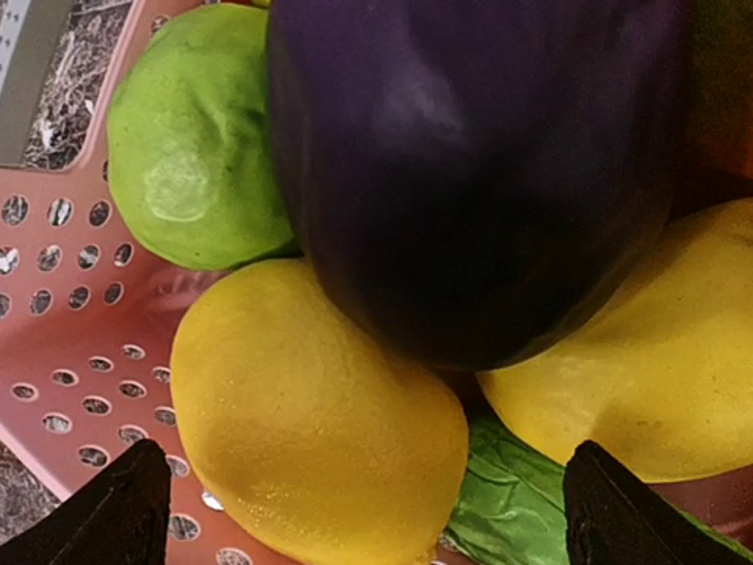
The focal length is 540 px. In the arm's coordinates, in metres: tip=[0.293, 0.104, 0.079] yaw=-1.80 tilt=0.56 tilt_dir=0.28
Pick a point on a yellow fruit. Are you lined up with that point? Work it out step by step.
Yellow fruit: pixel (326, 439)
Spot straight below the gripper: (371, 471)
Error right in the picture ≈ -0.009 m
Error up in the picture ≈ 0.007 m
Picture right, in the arm's axes = (cos(yaw), sin(yaw)) = (cos(-1.80), sin(-1.80)) = (-0.227, -0.974)
Picture up, in the arm's axes = (-sin(yaw), cos(yaw)) = (0.974, -0.227)
Move = error right × picture right + error up × picture up = -0.009 × (-0.227, -0.974) + 0.007 × (0.974, -0.227) = (0.009, 0.007) m
Goal = tip + move = (0.293, 0.104) + (0.009, 0.007) = (0.302, 0.111) m
Length of the move = √(0.009² + 0.007²) = 0.011 m
Lined up (within 0.02 m)? 0.011 < 0.02, so yes
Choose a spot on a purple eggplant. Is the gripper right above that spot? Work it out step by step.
Purple eggplant: pixel (482, 3)
Spot straight below the gripper: (371, 471)
Error right in the picture ≈ 0.024 m
Error up in the picture ≈ 0.074 m
Picture right, in the arm's axes = (cos(yaw), sin(yaw)) = (cos(-1.80), sin(-1.80)) = (-0.227, -0.974)
Picture up, in the arm's axes = (-sin(yaw), cos(yaw)) = (0.974, -0.227)
Move = error right × picture right + error up × picture up = 0.024 × (-0.227, -0.974) + 0.074 × (0.974, -0.227) = (0.067, -0.040) m
Goal = tip + move = (0.293, 0.104) + (0.067, -0.040) = (0.360, 0.064) m
Length of the move = √(0.067² + (-0.040)²) = 0.078 m
Lined up (within 0.02 m)? 0.078 ≥ 0.02, so no
